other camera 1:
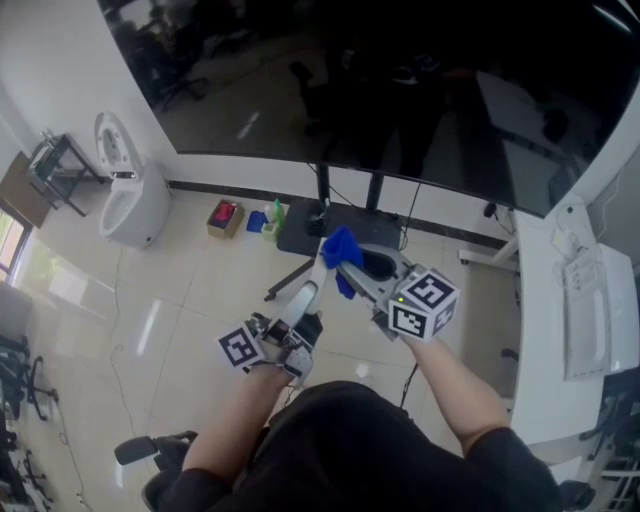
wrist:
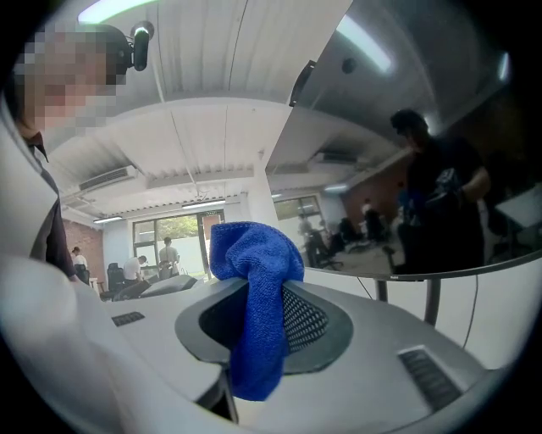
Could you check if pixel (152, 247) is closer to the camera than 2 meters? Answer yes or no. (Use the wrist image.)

No

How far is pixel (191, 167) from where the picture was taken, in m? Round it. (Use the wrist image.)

About 2.2 meters

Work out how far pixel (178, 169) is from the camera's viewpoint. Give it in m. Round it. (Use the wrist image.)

About 2.1 meters

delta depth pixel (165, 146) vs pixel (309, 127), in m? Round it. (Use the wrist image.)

About 1.1 meters

